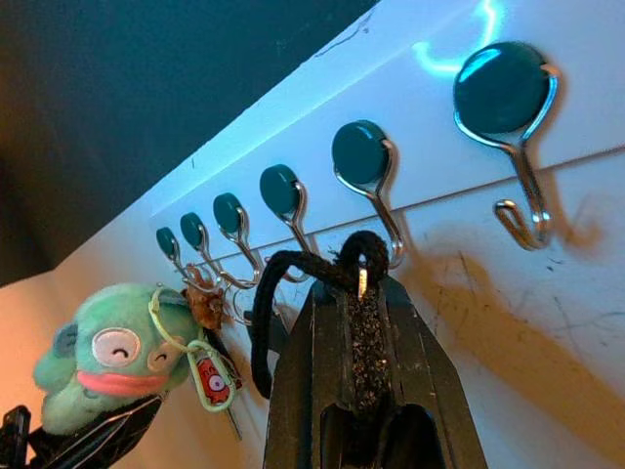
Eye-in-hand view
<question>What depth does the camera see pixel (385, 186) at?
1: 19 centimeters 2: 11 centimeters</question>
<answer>2</answer>
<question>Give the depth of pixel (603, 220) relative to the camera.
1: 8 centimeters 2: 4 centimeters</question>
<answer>1</answer>
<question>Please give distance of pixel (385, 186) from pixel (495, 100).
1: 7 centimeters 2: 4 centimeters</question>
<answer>2</answer>
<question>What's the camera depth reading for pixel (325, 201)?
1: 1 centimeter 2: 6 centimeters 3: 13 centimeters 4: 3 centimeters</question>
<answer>3</answer>
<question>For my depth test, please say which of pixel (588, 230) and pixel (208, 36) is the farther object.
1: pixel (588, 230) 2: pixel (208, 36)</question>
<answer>2</answer>
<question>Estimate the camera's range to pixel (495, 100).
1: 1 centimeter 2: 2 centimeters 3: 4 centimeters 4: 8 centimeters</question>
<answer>4</answer>
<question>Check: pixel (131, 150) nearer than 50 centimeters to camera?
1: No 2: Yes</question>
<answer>2</answer>
